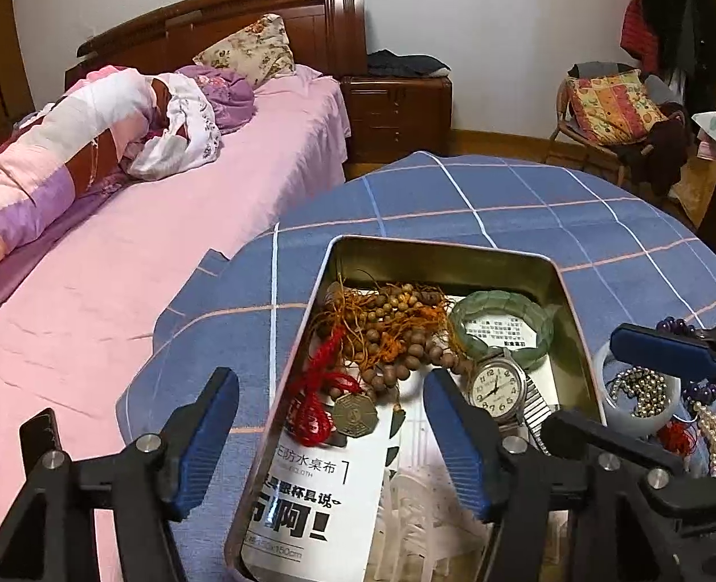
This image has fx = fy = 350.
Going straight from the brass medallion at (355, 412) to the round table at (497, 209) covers 0.244 m.
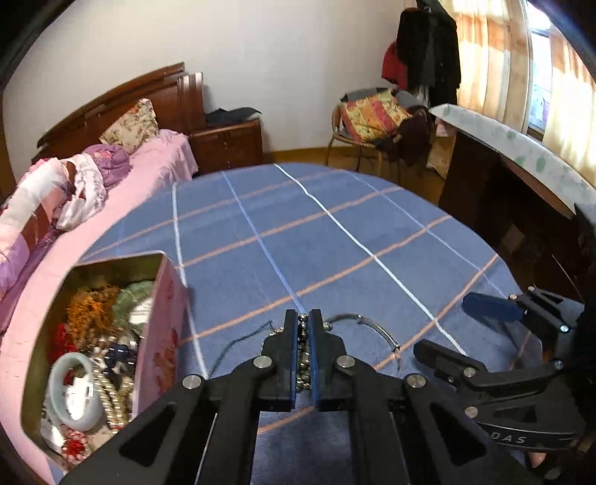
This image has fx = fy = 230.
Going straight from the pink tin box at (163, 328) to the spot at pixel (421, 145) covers 1.387 m.
